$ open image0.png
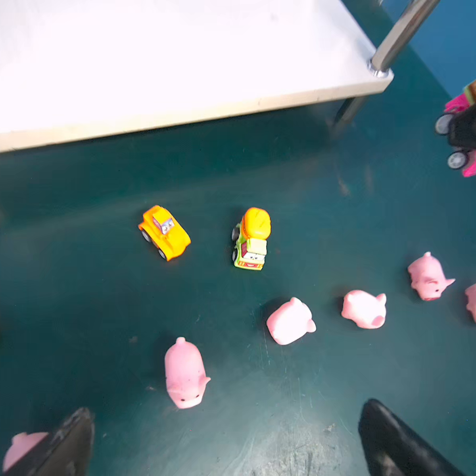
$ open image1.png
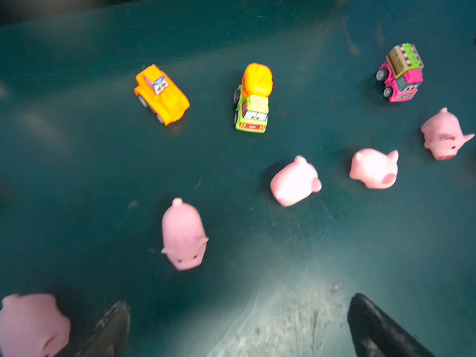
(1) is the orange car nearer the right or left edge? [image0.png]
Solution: left
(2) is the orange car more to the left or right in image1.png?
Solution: left
